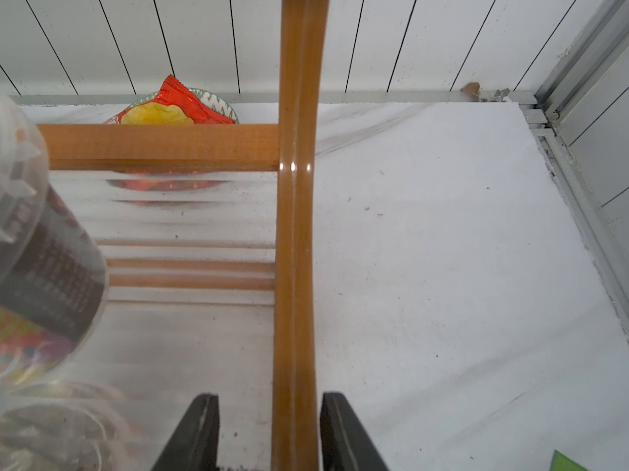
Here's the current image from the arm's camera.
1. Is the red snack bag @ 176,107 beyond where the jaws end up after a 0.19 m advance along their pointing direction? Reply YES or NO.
YES
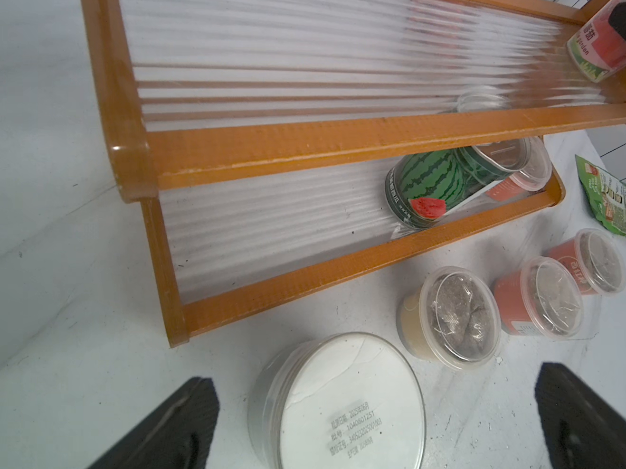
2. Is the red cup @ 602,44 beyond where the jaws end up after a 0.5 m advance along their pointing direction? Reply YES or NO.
NO
